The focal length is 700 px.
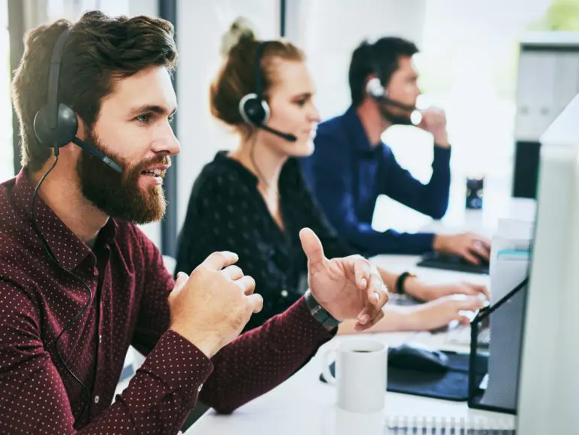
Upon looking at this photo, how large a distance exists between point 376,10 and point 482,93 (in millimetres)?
835

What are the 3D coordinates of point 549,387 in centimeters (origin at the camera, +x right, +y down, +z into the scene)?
(19, 12, 52)

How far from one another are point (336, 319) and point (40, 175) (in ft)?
1.65

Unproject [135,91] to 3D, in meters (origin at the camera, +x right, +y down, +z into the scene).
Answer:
(-0.22, -0.18, 1.00)

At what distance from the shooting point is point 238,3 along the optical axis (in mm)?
3223

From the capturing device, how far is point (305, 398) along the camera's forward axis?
113 centimetres

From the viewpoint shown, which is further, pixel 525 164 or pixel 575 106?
pixel 525 164

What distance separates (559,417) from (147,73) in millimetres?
725

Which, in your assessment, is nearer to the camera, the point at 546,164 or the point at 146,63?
the point at 546,164

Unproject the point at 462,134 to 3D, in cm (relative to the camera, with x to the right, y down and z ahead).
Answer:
(101, -49, 412)

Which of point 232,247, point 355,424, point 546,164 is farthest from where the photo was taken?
point 232,247

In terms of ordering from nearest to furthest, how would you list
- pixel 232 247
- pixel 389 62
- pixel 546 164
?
pixel 546 164 < pixel 232 247 < pixel 389 62

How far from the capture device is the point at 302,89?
75.0 inches

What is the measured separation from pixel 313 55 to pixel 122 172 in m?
3.00

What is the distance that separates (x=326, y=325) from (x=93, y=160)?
44 cm

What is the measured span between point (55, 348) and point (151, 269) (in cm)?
29

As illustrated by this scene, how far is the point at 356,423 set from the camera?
1.04 metres

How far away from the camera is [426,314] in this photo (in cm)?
150

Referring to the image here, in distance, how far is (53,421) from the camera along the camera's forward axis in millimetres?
806

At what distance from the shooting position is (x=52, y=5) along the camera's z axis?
81.0 inches

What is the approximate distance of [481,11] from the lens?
14.3ft

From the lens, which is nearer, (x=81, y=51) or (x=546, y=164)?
(x=546, y=164)

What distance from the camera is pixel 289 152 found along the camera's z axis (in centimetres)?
190
